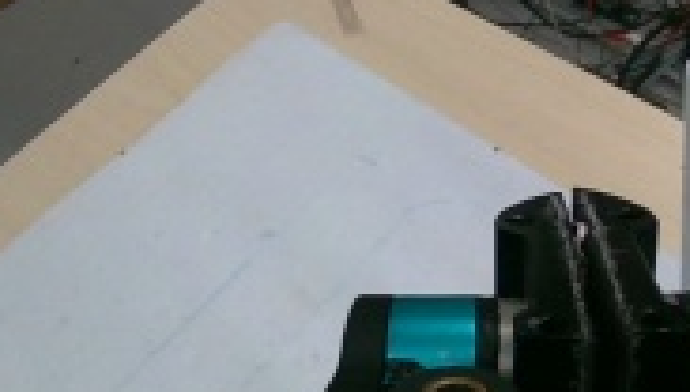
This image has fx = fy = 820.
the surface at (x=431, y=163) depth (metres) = 0.448
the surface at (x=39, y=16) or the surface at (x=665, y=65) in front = surface at (x=665, y=65)
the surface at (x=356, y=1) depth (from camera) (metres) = 0.556
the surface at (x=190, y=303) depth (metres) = 0.450
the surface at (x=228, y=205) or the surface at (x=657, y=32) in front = surface at (x=228, y=205)
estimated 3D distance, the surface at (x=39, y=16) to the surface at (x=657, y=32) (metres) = 1.256
